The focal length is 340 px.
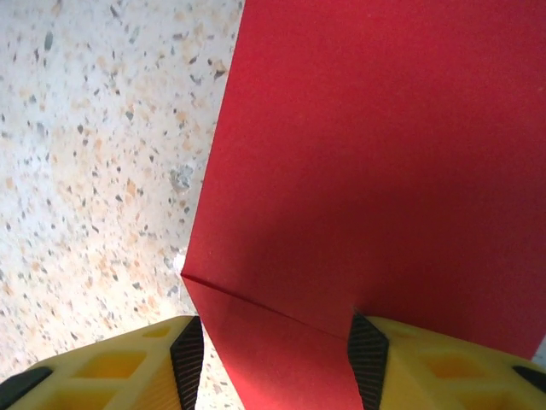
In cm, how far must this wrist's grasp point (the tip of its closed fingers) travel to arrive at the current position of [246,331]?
1.3

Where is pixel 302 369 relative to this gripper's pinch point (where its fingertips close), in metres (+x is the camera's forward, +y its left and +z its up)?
(0.005, -0.007, -0.013)

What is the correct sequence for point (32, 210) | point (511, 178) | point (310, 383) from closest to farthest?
point (511, 178) → point (310, 383) → point (32, 210)

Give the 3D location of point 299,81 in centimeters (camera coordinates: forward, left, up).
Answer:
(8.6, -0.6, 3.3)

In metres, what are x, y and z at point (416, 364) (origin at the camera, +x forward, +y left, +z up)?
(0.064, -0.027, -0.030)

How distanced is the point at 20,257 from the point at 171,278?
0.215 feet

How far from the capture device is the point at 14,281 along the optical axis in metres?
0.13

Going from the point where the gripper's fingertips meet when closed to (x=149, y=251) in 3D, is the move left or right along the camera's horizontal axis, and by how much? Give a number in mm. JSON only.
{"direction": "left", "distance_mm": 42}

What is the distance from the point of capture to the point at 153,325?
82 millimetres

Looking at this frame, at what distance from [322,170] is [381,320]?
41 mm

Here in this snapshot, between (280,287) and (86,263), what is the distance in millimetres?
71

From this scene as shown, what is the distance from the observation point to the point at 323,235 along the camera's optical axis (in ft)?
0.29

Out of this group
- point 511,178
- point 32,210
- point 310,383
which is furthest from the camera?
point 32,210

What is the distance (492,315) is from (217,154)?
8.3 centimetres

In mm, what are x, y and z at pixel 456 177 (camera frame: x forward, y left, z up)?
(79, -43, 7)

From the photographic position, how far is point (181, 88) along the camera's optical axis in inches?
3.82

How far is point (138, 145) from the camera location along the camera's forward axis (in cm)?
10.4

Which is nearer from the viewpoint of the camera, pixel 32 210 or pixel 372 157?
pixel 372 157

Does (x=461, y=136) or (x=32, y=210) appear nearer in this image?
(x=461, y=136)

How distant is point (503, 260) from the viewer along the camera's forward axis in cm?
7.9

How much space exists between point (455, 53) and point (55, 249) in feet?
0.45

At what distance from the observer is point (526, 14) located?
0.233 feet

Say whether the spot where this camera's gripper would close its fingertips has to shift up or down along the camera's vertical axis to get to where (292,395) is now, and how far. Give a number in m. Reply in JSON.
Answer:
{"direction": "down", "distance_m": 0.022}

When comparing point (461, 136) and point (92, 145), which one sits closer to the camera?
point (461, 136)

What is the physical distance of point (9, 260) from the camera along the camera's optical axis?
0.13 metres

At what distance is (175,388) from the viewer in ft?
0.24
